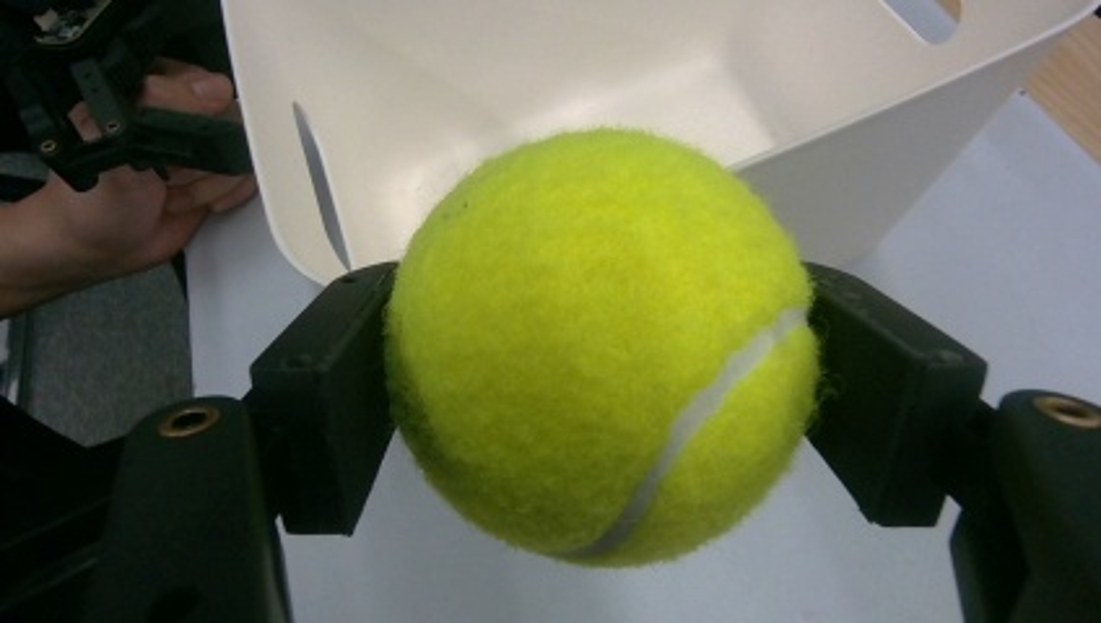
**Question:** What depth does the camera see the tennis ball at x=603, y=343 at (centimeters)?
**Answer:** About 6.7 centimeters.

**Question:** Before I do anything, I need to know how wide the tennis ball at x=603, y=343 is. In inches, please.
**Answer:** 2.3 inches, roughly.

